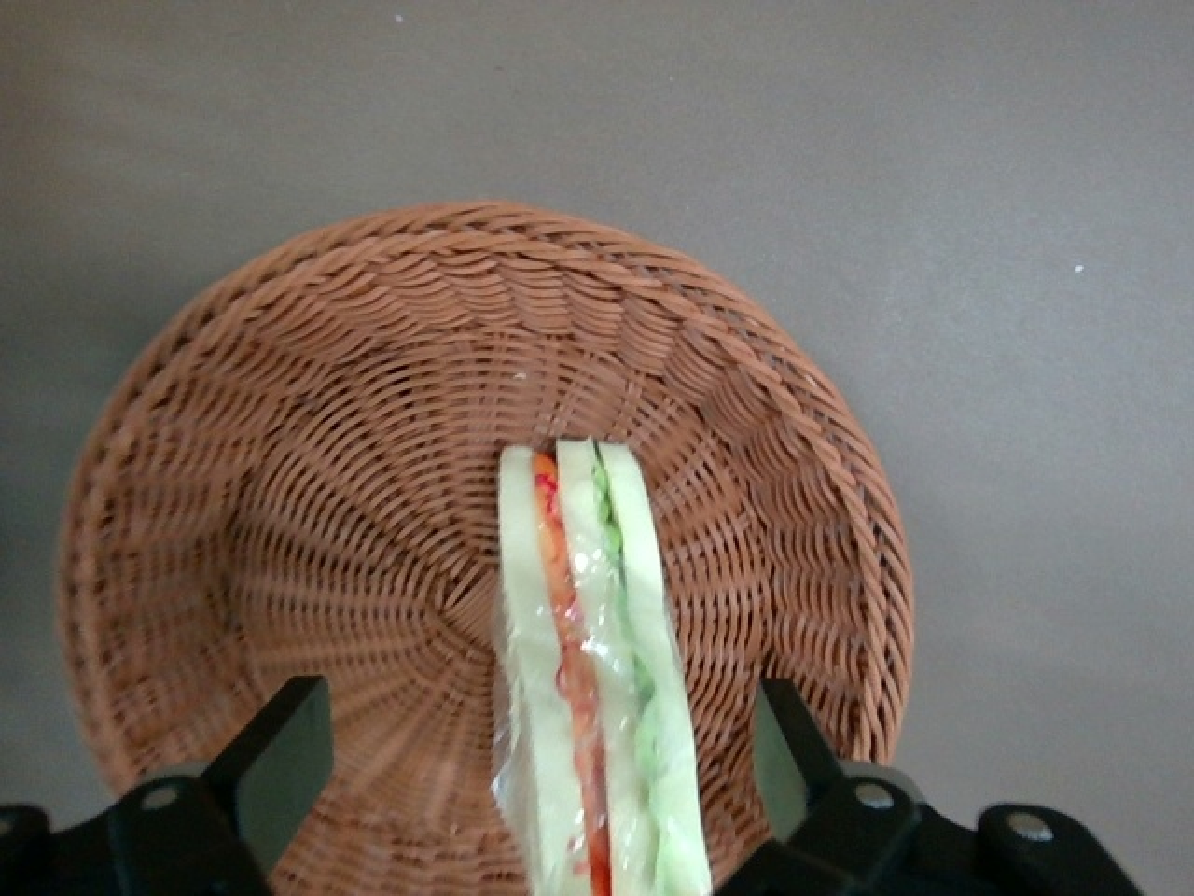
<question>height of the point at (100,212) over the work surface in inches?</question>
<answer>0.0</answer>
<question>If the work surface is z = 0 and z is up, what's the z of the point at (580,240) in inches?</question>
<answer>2.2</answer>
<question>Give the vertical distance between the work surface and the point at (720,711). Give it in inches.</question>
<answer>0.8</answer>
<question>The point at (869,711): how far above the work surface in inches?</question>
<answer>2.3</answer>
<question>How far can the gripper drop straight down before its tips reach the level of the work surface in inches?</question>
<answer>5.2</answer>
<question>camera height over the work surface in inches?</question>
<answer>11.1</answer>
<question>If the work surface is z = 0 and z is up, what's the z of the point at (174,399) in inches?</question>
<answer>1.9</answer>
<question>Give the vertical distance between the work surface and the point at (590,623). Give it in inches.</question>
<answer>3.3</answer>
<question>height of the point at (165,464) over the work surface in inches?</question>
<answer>1.5</answer>
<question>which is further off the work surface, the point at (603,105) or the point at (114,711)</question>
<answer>point at (114,711)</answer>
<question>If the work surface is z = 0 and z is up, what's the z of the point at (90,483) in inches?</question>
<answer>2.1</answer>
